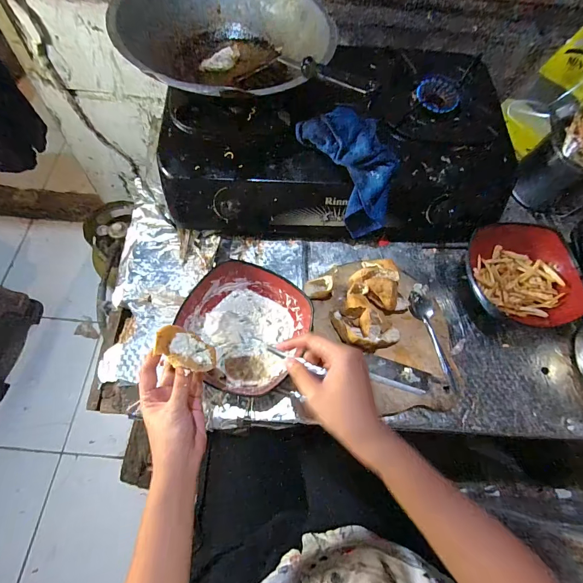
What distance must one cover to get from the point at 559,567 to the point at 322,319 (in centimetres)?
57.1

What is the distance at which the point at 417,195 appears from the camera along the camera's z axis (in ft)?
1.737

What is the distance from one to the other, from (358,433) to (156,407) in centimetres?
22.1

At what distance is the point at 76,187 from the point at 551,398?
1720 millimetres

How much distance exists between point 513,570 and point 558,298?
0.407m

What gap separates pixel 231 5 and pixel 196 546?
0.827m

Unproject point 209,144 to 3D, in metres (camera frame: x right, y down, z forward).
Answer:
(-0.130, -0.233, 0.518)

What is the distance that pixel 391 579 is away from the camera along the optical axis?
0.377 meters

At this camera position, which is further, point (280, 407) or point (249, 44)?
point (249, 44)

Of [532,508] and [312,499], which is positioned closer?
[312,499]

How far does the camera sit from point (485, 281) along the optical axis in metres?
0.556

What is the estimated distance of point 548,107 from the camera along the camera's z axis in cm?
71.2

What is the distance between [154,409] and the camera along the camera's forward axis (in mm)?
361

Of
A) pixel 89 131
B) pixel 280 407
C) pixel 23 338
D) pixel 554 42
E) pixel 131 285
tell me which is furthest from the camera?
pixel 23 338

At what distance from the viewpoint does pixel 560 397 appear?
1.665 ft

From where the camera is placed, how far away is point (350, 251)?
1.926ft

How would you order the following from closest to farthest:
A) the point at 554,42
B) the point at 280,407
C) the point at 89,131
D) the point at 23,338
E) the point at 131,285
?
the point at 280,407 < the point at 131,285 < the point at 554,42 < the point at 89,131 < the point at 23,338

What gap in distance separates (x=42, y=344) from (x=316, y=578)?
1.160 meters

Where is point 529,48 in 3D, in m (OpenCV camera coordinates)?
(0.491, -0.500, 0.672)

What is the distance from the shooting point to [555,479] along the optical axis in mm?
996

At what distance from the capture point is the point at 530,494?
990 millimetres

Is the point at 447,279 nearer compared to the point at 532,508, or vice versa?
the point at 447,279

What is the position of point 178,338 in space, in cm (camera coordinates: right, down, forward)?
(-12.9, 5.4, 37.3)
